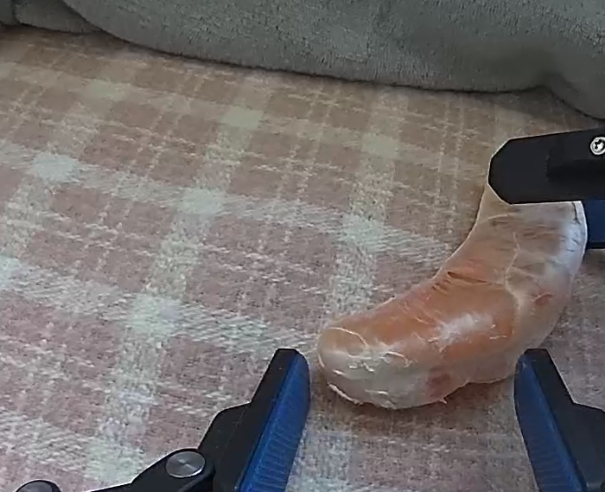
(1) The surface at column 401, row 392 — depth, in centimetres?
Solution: 12.0 cm, roughly.
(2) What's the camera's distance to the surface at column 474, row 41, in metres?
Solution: The depth is 0.185 m.
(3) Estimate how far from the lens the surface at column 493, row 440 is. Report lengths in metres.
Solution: 0.126 m.
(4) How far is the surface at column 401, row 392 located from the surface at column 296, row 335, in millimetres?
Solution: That's roughly 31 mm.
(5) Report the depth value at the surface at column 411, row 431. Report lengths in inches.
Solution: The surface at column 411, row 431 sits about 4.9 in away.
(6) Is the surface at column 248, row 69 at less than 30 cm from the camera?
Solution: yes
